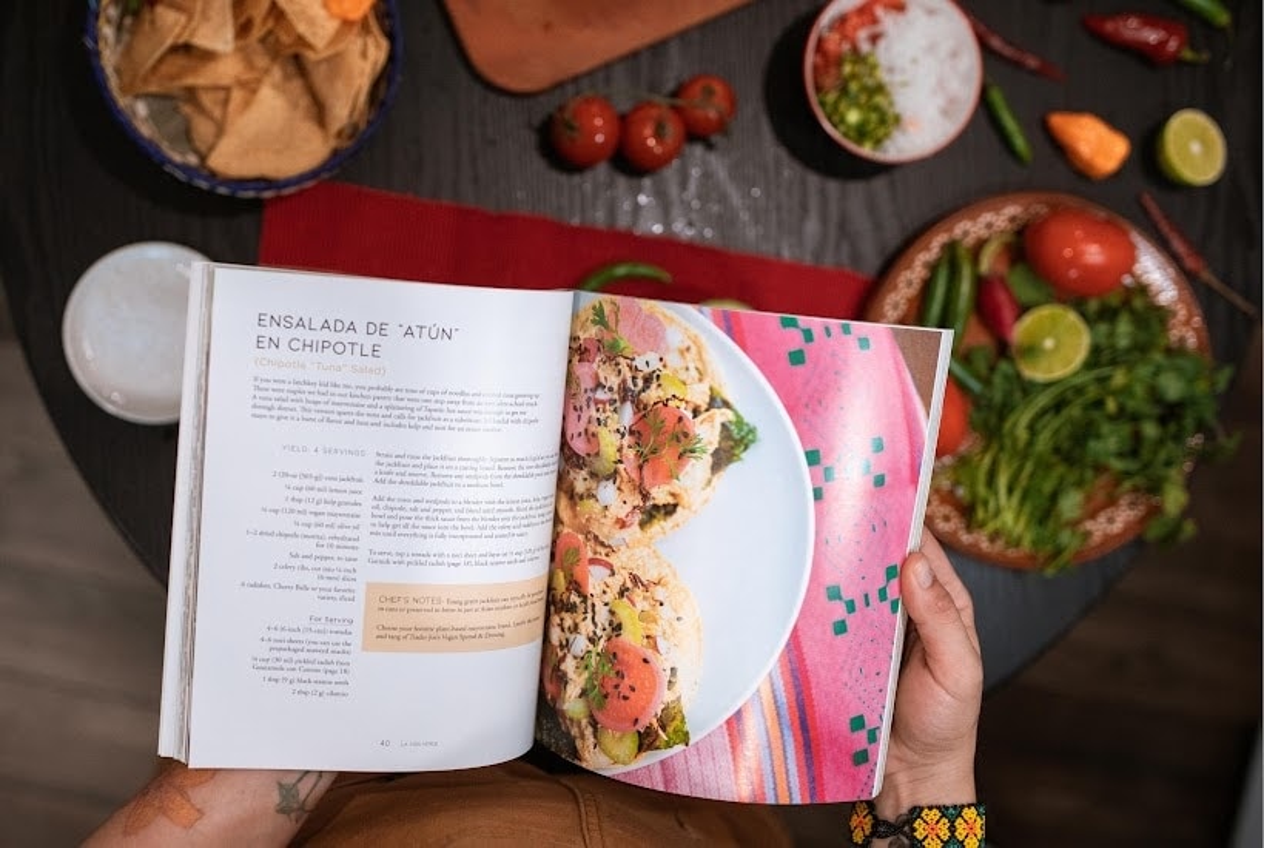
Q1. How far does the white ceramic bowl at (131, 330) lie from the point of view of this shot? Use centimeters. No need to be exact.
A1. 91

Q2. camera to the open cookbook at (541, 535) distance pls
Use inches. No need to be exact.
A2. 30

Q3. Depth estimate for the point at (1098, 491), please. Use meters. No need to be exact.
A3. 1.00

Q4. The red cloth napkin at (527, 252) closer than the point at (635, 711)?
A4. no

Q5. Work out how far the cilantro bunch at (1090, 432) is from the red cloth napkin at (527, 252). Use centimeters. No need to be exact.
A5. 41

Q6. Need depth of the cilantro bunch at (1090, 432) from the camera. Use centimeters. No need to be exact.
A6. 98

